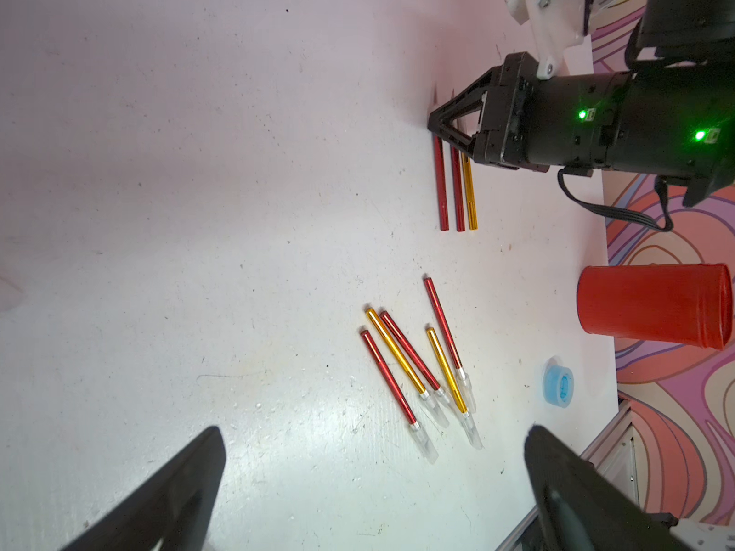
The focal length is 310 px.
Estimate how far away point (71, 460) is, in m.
0.15
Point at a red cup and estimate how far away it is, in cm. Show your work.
Pixel: (649, 303)
Edge pixels: (655, 265), (655, 340)
Span in pixels = 340 − 265 = 75 px
Real span ≈ 9.7 cm
Distance = focal length × real span / span in pixels = 310 × 9.7 / 75 = 40.1 cm
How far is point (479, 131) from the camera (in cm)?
24.8
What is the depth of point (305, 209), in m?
0.23
